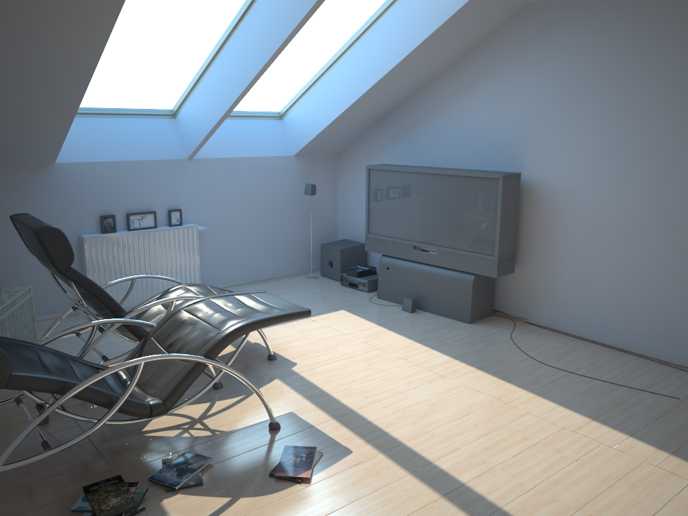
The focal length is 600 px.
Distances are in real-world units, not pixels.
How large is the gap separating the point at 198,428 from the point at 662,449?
9.19ft

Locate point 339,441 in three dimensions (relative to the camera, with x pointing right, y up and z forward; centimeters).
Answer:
(-3, -111, 359)

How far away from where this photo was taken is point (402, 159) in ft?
22.3

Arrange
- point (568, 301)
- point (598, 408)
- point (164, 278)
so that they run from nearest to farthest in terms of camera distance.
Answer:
point (598, 408), point (164, 278), point (568, 301)

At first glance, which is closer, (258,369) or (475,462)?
(475,462)

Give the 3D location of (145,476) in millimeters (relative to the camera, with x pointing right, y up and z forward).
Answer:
(-1073, -1182, 3220)

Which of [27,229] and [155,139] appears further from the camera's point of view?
[155,139]

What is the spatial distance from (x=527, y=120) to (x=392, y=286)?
7.11ft

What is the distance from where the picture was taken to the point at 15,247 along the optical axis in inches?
217

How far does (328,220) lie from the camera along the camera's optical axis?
7.79 m

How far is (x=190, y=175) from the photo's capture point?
6.48 m

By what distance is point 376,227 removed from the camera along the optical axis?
651cm

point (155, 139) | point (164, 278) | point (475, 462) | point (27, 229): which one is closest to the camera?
point (475, 462)

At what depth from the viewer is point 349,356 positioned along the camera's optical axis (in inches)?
194

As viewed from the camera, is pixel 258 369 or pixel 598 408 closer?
pixel 598 408

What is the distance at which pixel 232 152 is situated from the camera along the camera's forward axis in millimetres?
6790

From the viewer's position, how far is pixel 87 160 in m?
5.79

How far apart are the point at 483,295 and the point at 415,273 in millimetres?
734

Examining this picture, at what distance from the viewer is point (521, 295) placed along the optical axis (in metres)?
5.80

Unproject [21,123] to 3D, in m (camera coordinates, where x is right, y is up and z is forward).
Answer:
(-2.59, 1.08, 4.79)

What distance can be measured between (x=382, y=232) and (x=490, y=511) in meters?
3.85

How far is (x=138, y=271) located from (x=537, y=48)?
14.5ft

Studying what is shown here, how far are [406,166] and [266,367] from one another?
2.76 metres
